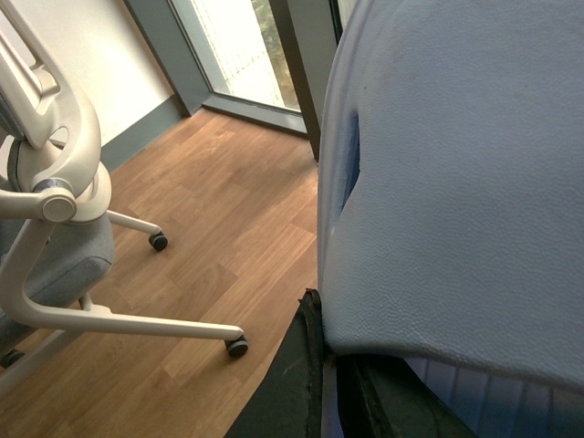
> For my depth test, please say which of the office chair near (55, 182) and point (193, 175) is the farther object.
point (193, 175)
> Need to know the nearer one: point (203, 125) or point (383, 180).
point (383, 180)
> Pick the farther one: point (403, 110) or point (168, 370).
point (168, 370)
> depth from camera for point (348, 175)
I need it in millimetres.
87 mm
